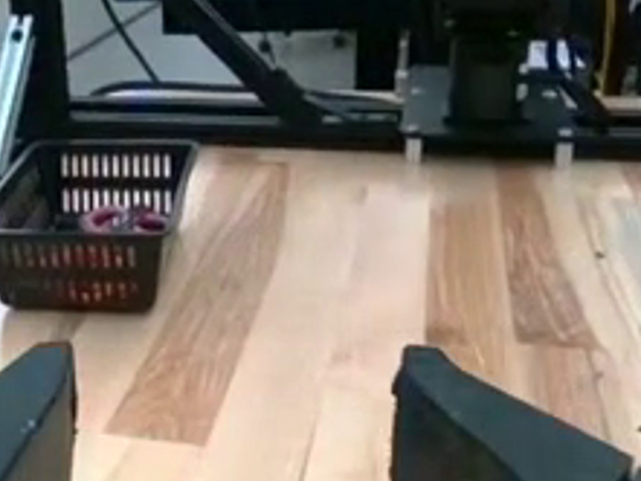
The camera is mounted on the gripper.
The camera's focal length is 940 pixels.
Input: I want to know how far the point at 639,294 is from the point at 543,357. Use meters.
Output: approx. 0.096m
Input: which is nearer, the point at 639,294 or the point at 514,123
Output: the point at 639,294
Input: what is distance of the point at 76,13 to the camera
Use meters.
Output: approx. 0.871m
Input: Now determine: the point at 13,279 or the point at 561,79, which is farther from the camera?
Output: the point at 561,79
Input: Tell me how far into the scene the point at 543,357 sits, measured from the camera. Use meters.
Output: approx. 0.483m
Input: How far does the point at 94,270 lie from the point of view of this shot (meters)?
Output: approx. 0.493m
Input: How far is the point at 13,279 to the point at 561,79 (meters)?
Output: approx. 0.484m
Input: The point at 514,123 from the point at 94,270, distance (meters)?
Output: approx. 0.386m
